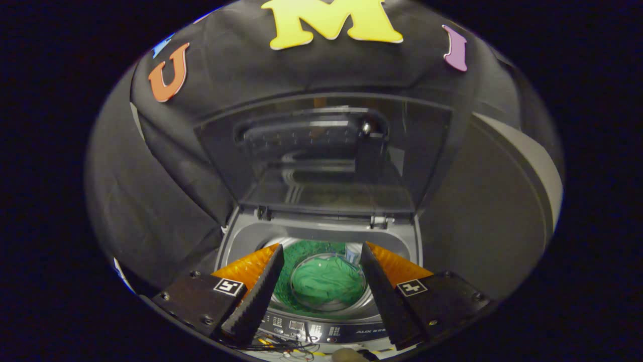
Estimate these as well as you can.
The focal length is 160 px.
farther from camera: the point at (x=388, y=172) than the point at (x=320, y=196)? no
What's the depth of the washer at (x=321, y=232) in this frame? Round it. The depth of the washer at (x=321, y=232) is 27 cm.
Determine whether the point at (x=366, y=186) is located at a distance greater than 30 cm from the camera. no
Distance of the point at (x=396, y=205) from the lens? Round it. In camera coordinates, the point at (x=396, y=205) has a depth of 25 cm.
I need to know: is the point at (x=287, y=200) over 10 cm from the camera? yes
camera to the point at (x=277, y=180) distance pls
Round it. The estimated depth of the point at (x=277, y=180) from the camera is 24 cm.
Quick check: how far is the point at (x=287, y=200) from the washer at (x=321, y=232)? Round it. Between the point at (x=287, y=200) and the washer at (x=321, y=232), the distance is 9 cm.
Taking depth into account, what's the distance between the point at (x=366, y=186) and the point at (x=396, y=205)? Round it. A straight line from the point at (x=366, y=186) to the point at (x=396, y=205) would be 7 cm long.
